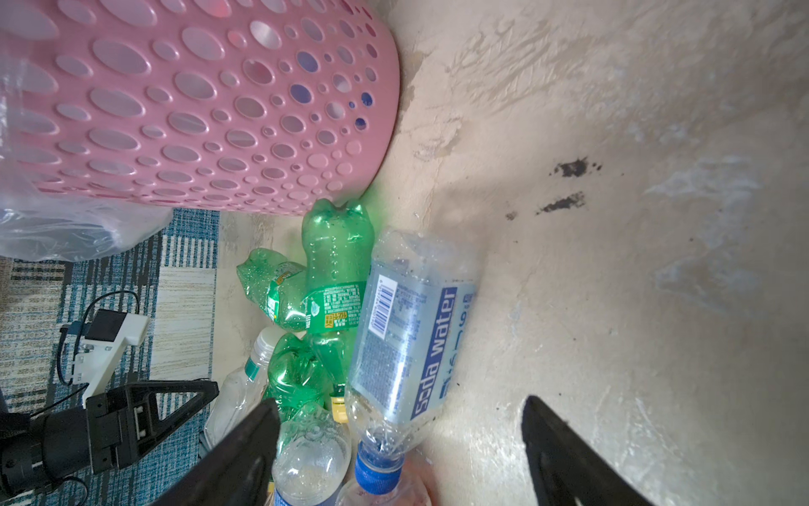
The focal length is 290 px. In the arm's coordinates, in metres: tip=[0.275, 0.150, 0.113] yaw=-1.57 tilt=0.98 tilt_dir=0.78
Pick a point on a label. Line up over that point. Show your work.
Label: at (333, 302)
Going straight down, the gripper lands at: (521, 364)
Gap right in the image ≈ -0.114 m
Gap up in the image ≈ 0.033 m
Image right, in the arm's axes = (cos(yaw), sin(yaw)) = (cos(-1.57), sin(-1.57)) = (0.001, -1.000)
Image up, in the arm's axes = (-sin(yaw), cos(yaw)) = (1.000, 0.001)
Move = gap right · image right + gap up · image up = -0.114 · (0.001, -1.000) + 0.033 · (1.000, 0.001) = (0.033, 0.114) m
Target = tip + move = (0.275, 0.150) + (0.033, 0.114) = (0.308, 0.264) m
Distance to move = √(0.033² + 0.114²) = 0.119 m
Lined up already (within 0.02 m)? 0.119 ≥ 0.02, so no
